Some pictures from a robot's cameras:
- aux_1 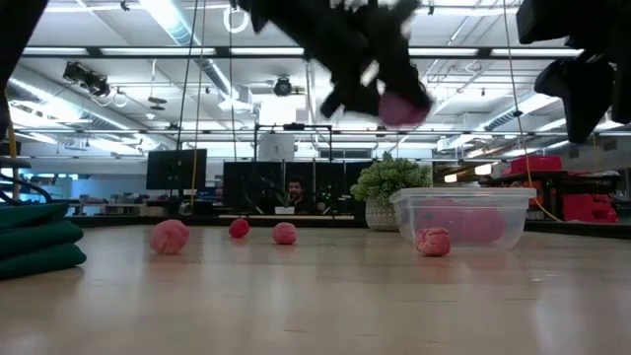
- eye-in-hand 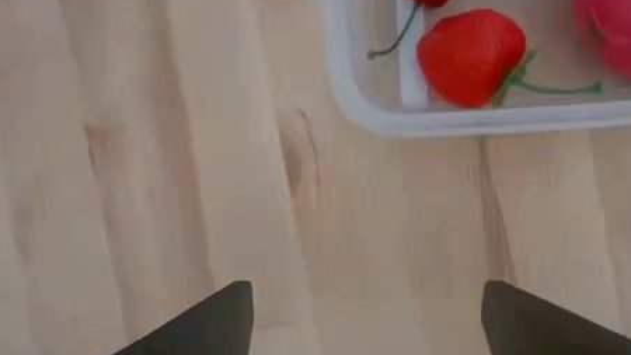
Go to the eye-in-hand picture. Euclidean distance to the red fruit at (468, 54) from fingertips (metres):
0.116
